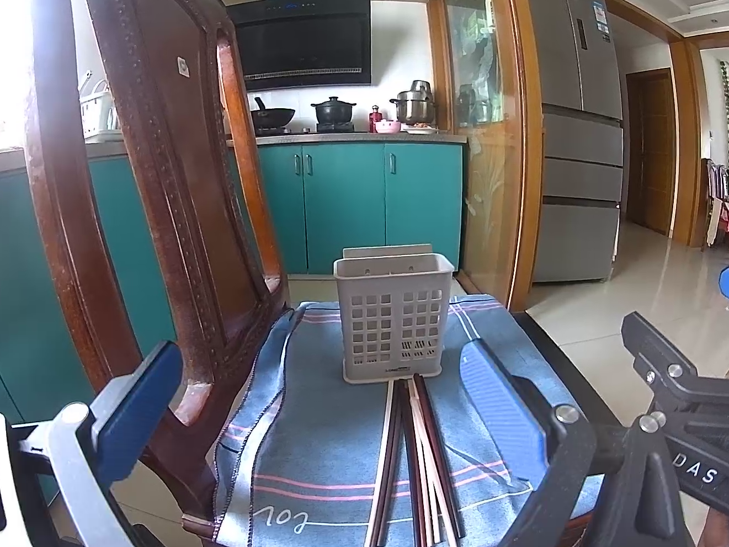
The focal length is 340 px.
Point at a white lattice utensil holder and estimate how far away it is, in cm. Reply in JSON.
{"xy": [394, 291], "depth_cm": 39.1}
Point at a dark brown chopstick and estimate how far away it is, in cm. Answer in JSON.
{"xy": [443, 472], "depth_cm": 26.3}
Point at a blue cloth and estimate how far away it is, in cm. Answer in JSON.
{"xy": [296, 455], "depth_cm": 30.7}
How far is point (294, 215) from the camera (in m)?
1.79
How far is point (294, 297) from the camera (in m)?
1.69
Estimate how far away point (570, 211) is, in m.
1.47
